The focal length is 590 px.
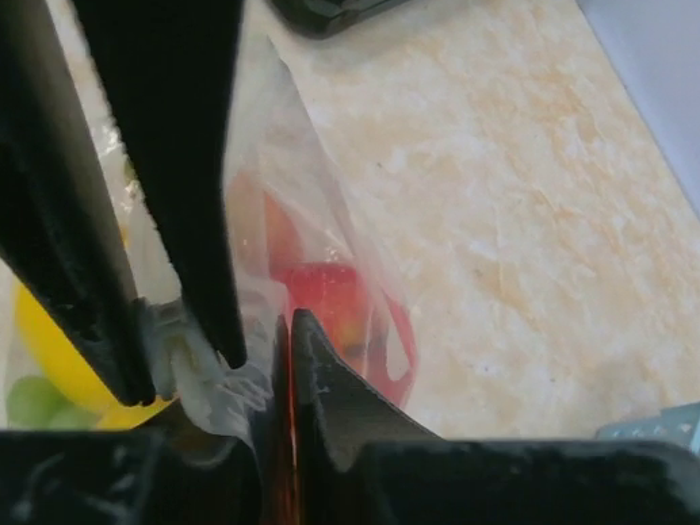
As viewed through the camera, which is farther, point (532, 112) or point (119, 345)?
point (532, 112)

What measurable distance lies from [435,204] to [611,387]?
0.593 ft

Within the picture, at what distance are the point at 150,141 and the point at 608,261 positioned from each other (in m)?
0.480

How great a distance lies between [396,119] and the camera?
0.427m

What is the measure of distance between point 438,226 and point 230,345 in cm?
34.1

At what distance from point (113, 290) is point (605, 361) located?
0.435 m

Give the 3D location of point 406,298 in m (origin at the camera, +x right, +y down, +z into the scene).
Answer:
(0.035, 0.023, 0.380)

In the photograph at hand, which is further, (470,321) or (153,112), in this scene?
(470,321)

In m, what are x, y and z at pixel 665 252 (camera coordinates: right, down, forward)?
(0.263, -0.009, 0.511)

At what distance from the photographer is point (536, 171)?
47.5 cm

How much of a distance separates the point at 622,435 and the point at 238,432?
1.225 ft

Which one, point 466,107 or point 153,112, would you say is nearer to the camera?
point 153,112

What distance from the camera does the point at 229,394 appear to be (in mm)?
86

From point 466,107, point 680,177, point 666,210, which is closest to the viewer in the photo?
point 466,107

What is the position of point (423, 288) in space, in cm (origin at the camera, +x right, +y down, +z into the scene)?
(4.7, 1.7, 38.8)

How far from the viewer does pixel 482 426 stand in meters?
0.374

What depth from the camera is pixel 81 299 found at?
0.061m

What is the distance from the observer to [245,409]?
8.4 centimetres

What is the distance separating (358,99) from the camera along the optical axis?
1.368 feet

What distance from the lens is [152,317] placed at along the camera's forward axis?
74mm

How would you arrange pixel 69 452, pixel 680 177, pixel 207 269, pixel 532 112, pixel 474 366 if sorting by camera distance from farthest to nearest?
pixel 680 177 > pixel 532 112 > pixel 474 366 > pixel 207 269 > pixel 69 452

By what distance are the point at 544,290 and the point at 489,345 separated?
0.234 feet

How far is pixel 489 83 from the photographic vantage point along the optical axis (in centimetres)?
48.5
